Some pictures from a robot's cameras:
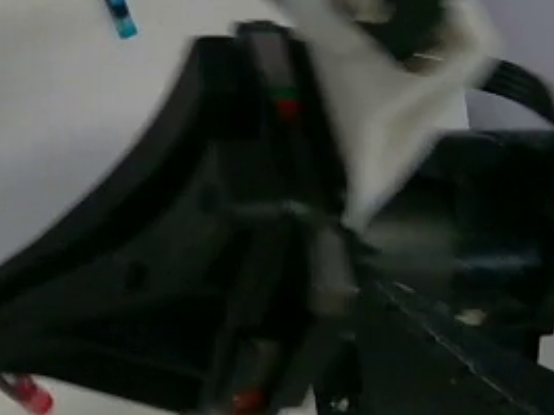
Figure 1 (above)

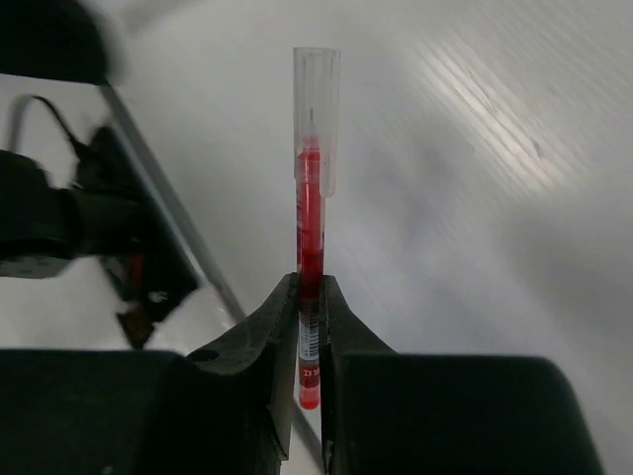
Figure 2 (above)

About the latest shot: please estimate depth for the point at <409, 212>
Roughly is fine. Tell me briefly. The depth at the point at <409, 212> is 24 cm.
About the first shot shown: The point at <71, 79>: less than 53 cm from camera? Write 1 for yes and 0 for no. 1
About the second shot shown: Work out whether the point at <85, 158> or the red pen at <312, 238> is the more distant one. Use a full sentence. Comparing the red pen at <312, 238> and the point at <85, 158>, the more distant object is the point at <85, 158>.
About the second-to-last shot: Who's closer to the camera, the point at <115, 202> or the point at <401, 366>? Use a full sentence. In the comparison between the point at <115, 202> and the point at <401, 366>, the closer to the camera is the point at <401, 366>.
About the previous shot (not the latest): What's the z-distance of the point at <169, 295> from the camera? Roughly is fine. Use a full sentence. Looking through the camera, the point at <169, 295> is about 20 cm away.
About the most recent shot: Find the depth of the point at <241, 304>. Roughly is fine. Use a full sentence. The distance between the lens and the point at <241, 304> is 31 cm.
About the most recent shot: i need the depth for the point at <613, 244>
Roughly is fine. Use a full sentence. The camera sees the point at <613, 244> at a depth of 19 cm.
